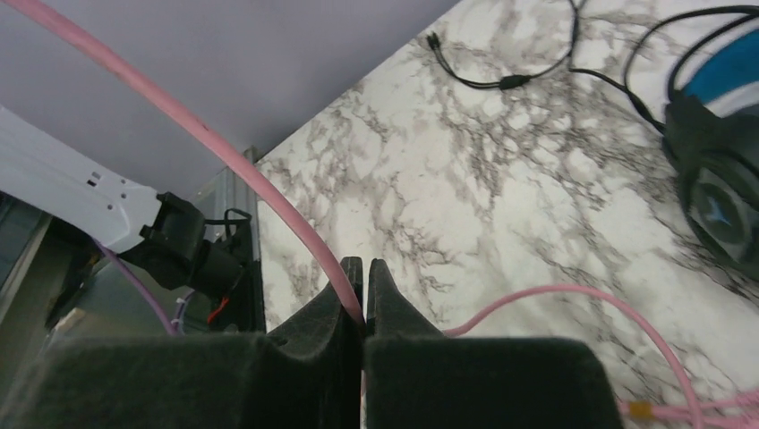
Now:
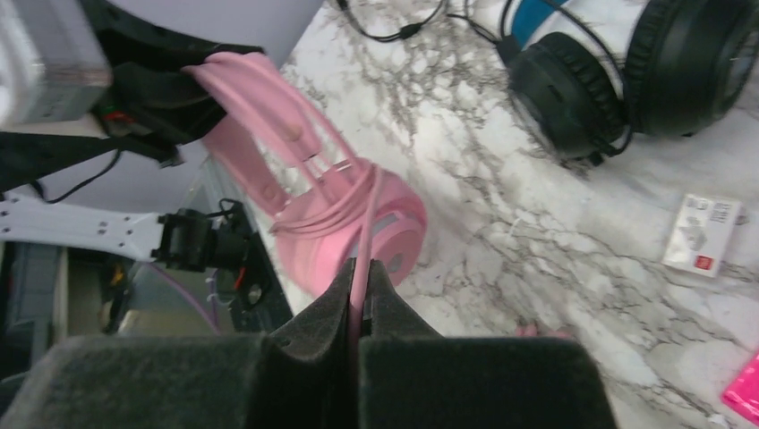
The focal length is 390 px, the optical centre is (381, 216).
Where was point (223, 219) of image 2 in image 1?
[223, 233]
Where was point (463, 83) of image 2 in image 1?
[577, 151]
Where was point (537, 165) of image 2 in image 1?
[686, 279]
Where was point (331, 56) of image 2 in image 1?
[406, 92]
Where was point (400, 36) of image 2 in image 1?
[499, 85]
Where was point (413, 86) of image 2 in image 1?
[505, 141]
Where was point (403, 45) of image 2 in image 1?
[500, 95]
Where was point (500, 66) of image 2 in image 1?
[637, 141]
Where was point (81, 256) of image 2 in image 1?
[62, 234]
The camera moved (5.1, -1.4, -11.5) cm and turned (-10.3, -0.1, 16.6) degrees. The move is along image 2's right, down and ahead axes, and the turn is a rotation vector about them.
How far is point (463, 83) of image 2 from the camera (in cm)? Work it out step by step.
Match in image 1: (577, 151)
Lens distortion: small
With the camera's turn undone = (577, 151) rotated by (10.3, 0.1, -16.6) degrees = (551, 19)
Disparity in x = 551 - 463 = 88 px
Pixels from centre = 551 - 381 = 170 px
Depth = (focal length * move right - pixels from centre * move ahead) / disparity = (390 * 5.1 - 170 * (-11.5)) / 88 = (1989 - (-1955)) / 88 = 3944 / 88 = 44.8 cm
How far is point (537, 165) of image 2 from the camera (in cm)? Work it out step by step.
Match in image 1: (686, 279)
Lens distortion: small
With the camera's turn undone = (686, 279) rotated by (10.3, 0.1, -16.6) degrees = (685, 119)
Disparity in x = 685 - 537 = 148 px
Pixels from centre = 685 - 381 = 304 px
Depth = (focal length * move right - pixels from centre * move ahead) / disparity = (390 * 5.1 - 304 * (-11.5)) / 148 = (1989 - (-3496)) / 148 = 5485 / 148 = 37.1 cm
